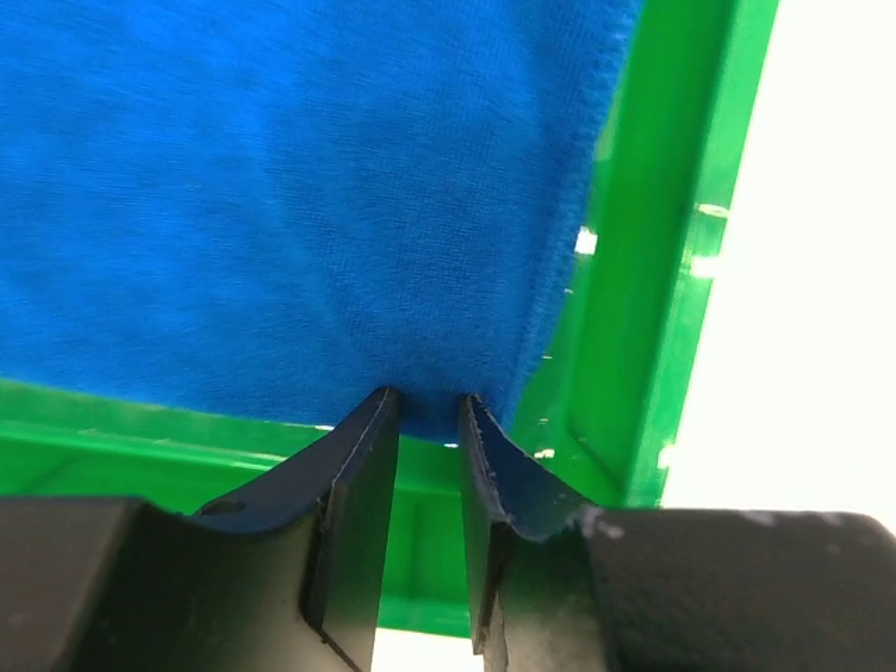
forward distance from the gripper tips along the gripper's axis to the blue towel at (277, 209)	33 mm
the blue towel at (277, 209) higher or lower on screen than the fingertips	higher
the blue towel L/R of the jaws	left
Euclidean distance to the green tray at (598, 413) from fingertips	54 mm
